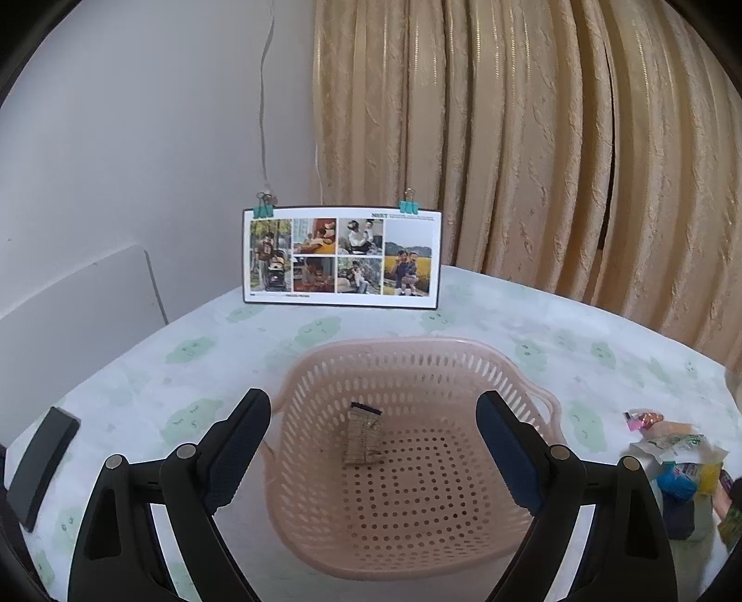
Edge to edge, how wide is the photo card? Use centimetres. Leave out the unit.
14
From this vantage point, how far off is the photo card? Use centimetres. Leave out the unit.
40
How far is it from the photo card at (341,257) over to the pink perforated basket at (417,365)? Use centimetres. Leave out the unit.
23
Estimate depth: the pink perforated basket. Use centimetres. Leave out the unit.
22
